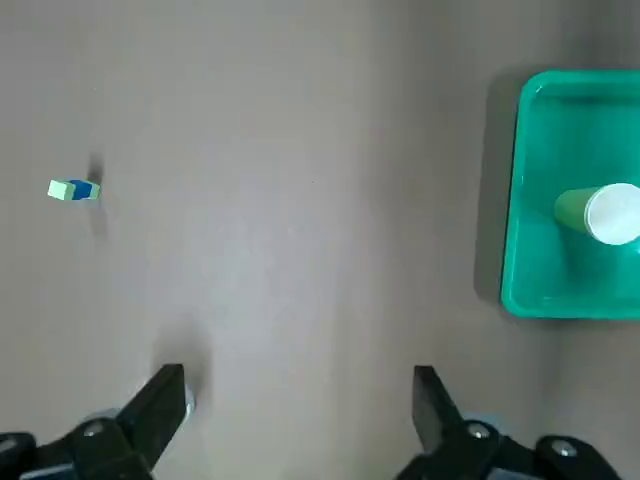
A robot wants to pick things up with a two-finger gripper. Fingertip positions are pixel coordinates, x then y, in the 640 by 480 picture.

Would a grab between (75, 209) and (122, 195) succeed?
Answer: No

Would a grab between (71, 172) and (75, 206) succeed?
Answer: Yes

